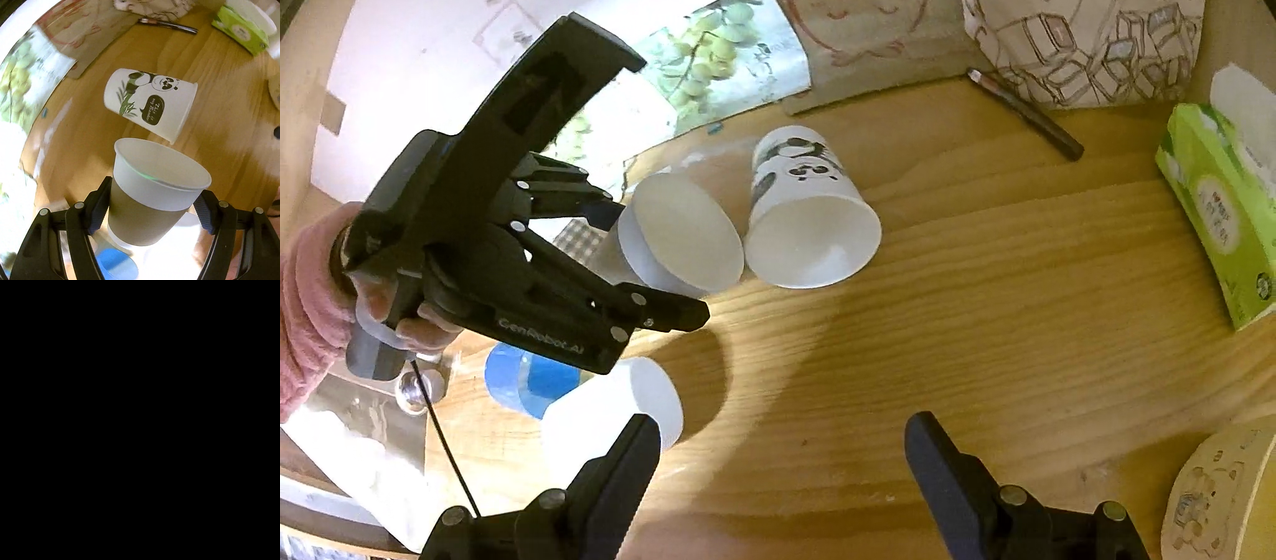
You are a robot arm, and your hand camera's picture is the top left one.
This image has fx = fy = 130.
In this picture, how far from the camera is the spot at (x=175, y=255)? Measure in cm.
The spot at (x=175, y=255) sits about 15.0 cm away.

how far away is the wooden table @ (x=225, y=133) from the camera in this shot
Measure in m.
0.156 m from the camera.

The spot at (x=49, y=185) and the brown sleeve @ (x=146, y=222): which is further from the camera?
That would be the spot at (x=49, y=185).

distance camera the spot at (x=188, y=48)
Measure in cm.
Depth: 16.1 cm.

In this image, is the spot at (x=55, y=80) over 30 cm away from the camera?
no

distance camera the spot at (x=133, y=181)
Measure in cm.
6.4 cm from the camera.

